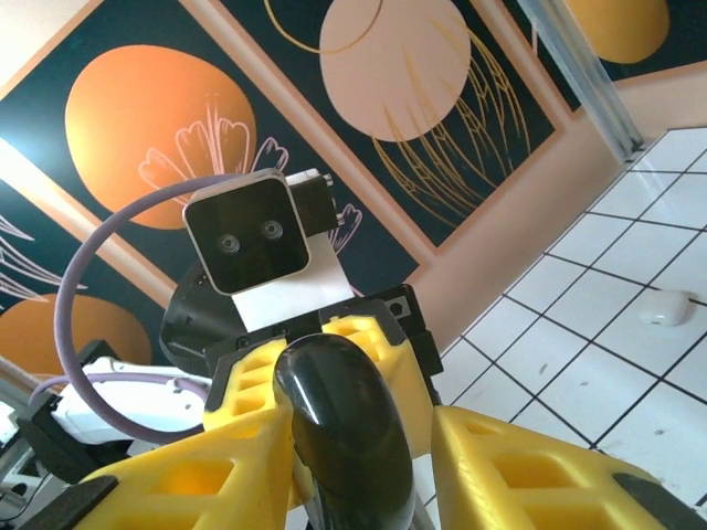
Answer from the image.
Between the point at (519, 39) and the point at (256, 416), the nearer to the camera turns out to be the point at (256, 416).
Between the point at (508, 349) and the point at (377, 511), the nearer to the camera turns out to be the point at (377, 511).
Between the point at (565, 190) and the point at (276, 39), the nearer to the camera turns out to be the point at (276, 39).
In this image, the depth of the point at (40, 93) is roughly 590 mm.
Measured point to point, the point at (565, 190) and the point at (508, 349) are 362 mm apart.
